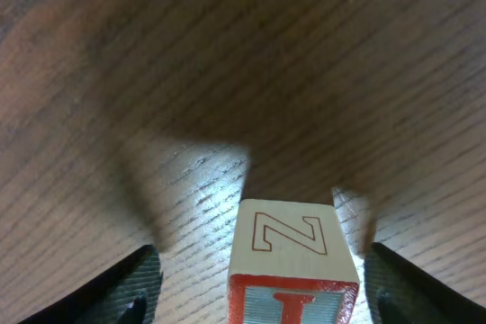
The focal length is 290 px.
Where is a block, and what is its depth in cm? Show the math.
Pixel: (293, 279)
Opposite edges: (230, 261), (352, 261)
Size in pixels = 352 - 230 = 122 px
Actual size ≈ 2.9 cm
Distance from the camera = focal length · actual size / size in pixels = 290 · 2.9 / 122 = 6.9 cm
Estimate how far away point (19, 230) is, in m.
0.103
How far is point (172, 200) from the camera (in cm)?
9.4
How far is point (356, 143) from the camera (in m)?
0.084
